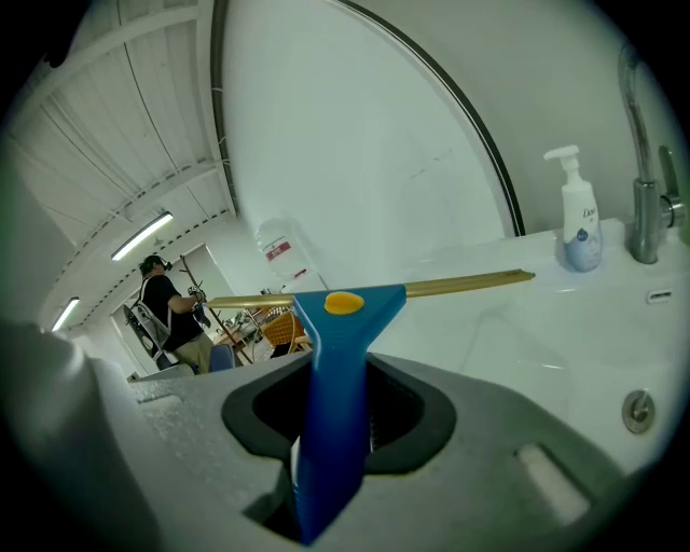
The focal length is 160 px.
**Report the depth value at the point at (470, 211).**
267 mm

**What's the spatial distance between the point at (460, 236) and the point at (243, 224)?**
4102 mm

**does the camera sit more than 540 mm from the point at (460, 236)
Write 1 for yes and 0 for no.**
0

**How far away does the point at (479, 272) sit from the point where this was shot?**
313 mm

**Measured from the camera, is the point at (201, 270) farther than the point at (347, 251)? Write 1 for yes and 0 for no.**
1

